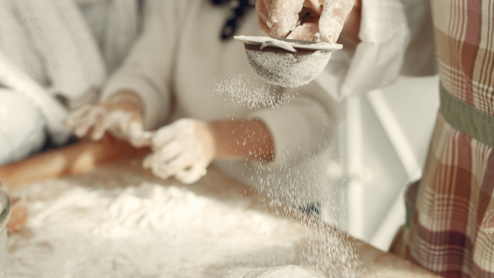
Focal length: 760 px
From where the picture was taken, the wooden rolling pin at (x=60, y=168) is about 1172 millimetres away.
